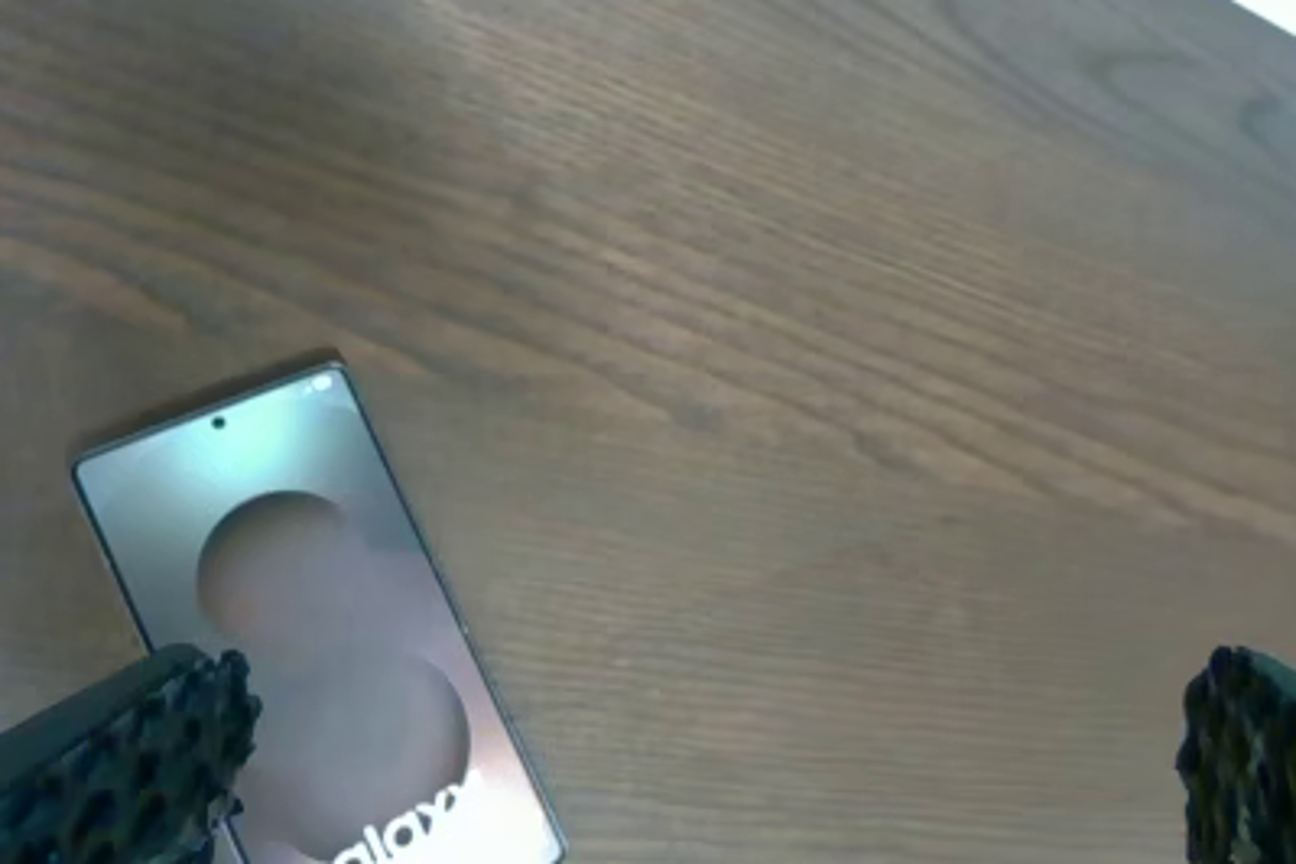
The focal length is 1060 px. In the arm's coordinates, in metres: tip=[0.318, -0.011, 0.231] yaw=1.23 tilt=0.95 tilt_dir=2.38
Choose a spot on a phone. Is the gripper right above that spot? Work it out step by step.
Phone: pixel (261, 540)
Spot straight below the gripper: (280, 732)
Error right in the image: about -0.013 m
Error up in the image: about 0.049 m
Image right, in the arm's axes = (cos(yaw), sin(yaw)) = (cos(1.23), sin(1.23)) = (0.334, 0.942)
Image up, in the arm's axes = (-sin(yaw), cos(yaw)) = (-0.942, 0.334)
Move = error right * image right + error up * image up = -0.013 * (0.334, 0.942) + 0.049 * (-0.942, 0.334) = (-0.050, 0.004) m
Target = tip + move = (0.318, -0.011) + (-0.050, 0.004) = (0.268, -0.007) m
Distance to move = sqrt((-0.050)^2 + 0.004^2) = 0.050 m
Lined up (within 0.02 m)? 0.050 >= 0.02, so no
